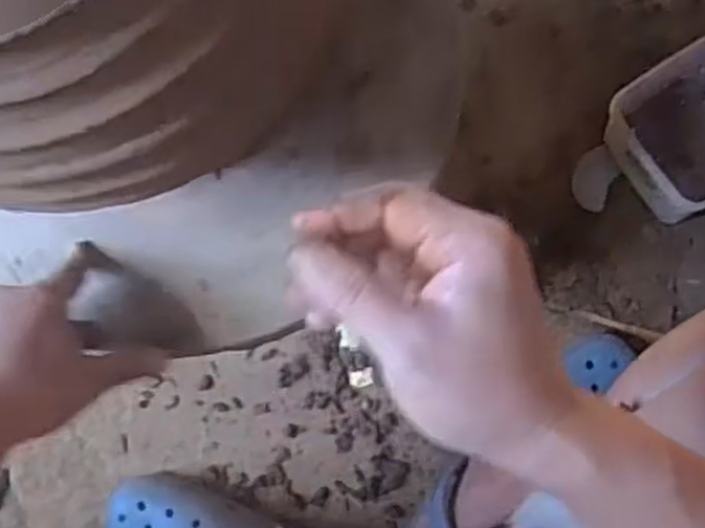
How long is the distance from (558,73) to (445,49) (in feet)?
0.996

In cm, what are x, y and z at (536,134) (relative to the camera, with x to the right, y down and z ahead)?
(19.1, -13.3, 84.5)

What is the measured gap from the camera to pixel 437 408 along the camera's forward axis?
322mm

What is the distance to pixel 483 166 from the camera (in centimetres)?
85.9

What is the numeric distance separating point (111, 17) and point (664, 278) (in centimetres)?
63.2

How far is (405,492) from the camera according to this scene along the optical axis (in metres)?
0.790

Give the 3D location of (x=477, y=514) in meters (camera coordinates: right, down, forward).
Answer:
(0.102, 0.204, 0.653)

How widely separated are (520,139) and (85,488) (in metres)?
0.566

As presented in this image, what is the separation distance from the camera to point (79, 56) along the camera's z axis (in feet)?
1.047

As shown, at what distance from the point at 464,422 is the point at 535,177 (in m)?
0.563

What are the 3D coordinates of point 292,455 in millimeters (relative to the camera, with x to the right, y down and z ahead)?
(-58, 190, 811)

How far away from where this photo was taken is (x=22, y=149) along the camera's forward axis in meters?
0.354

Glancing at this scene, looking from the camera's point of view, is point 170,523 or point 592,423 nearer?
point 592,423

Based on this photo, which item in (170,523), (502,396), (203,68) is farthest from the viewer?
(170,523)

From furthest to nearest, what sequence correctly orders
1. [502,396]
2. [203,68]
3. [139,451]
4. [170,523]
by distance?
1. [139,451]
2. [170,523]
3. [203,68]
4. [502,396]

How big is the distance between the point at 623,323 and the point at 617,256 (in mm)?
68

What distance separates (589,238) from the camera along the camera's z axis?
814 millimetres

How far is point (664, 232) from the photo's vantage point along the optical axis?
79.8 centimetres

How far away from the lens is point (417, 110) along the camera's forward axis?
581 millimetres

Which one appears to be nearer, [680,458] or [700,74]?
[680,458]

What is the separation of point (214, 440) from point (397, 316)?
54.7 centimetres

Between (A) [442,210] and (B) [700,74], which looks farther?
(B) [700,74]

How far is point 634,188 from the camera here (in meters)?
0.798
